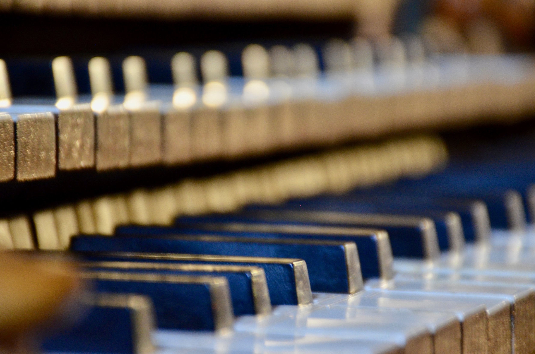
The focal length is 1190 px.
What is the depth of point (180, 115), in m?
0.330
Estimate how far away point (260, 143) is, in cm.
37.7
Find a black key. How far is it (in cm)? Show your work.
Pixel: (317, 254)
Endpoints: (75, 237), (359, 267)
Apparent size = √((359 - 75)² + (267 - 237)²) = 286 px
Physical size ≈ 7.0 cm
Distance from the camera = focal length · physical size / apparent size = 1190 · 7.0 / 286 = 29.1 cm
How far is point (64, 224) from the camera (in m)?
0.321
